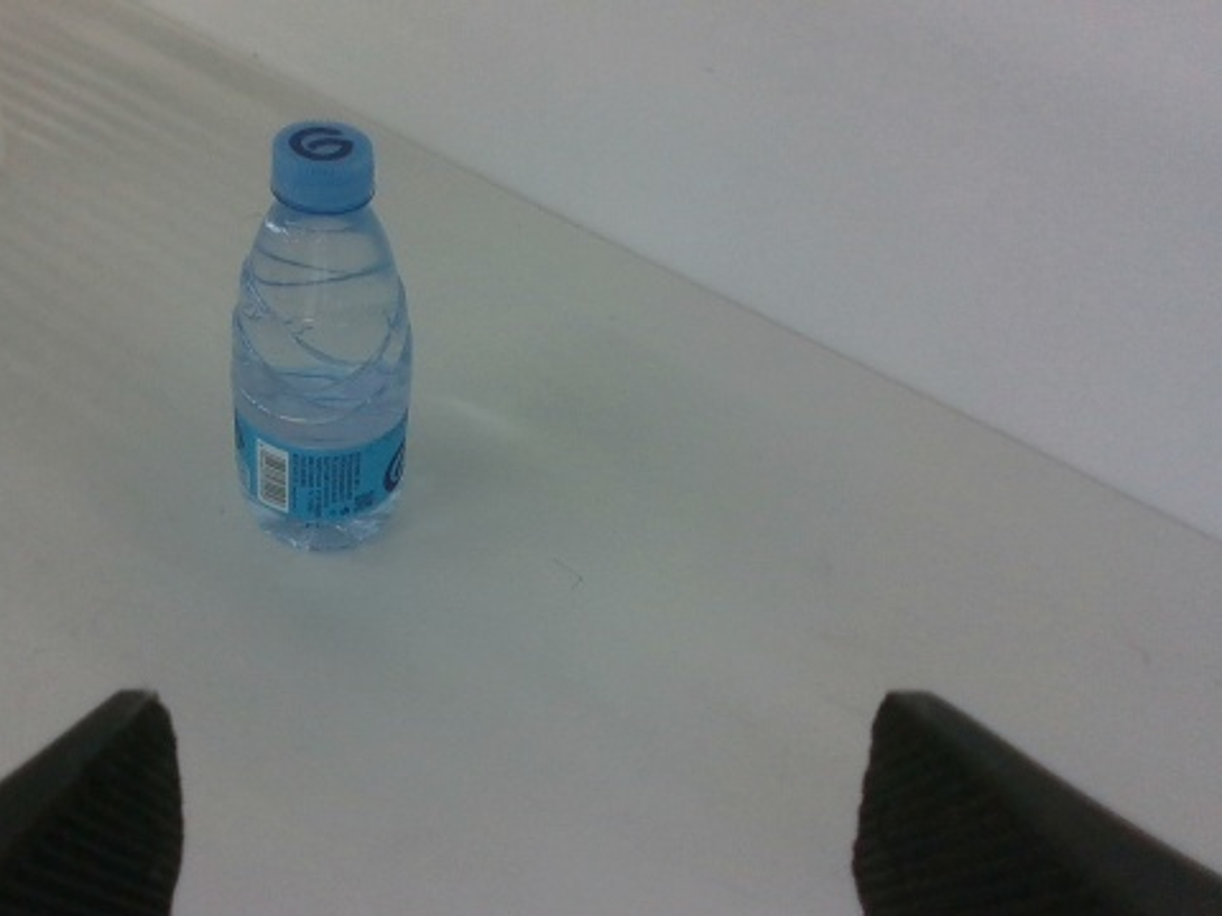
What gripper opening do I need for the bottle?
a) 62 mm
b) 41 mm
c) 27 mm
a) 62 mm
